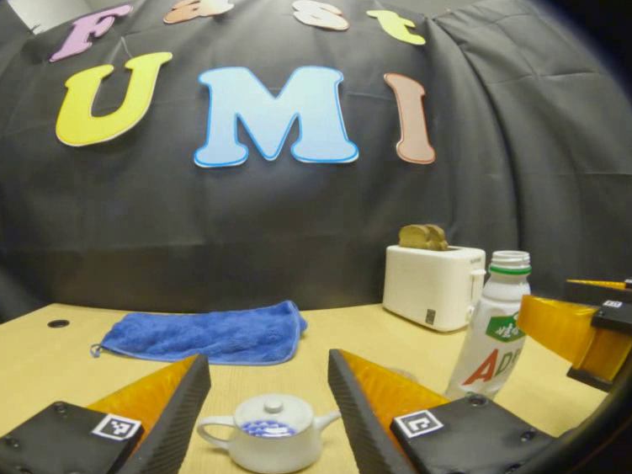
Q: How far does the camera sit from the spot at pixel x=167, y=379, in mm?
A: Approximately 95 mm
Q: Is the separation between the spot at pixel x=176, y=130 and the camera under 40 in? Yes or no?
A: Yes
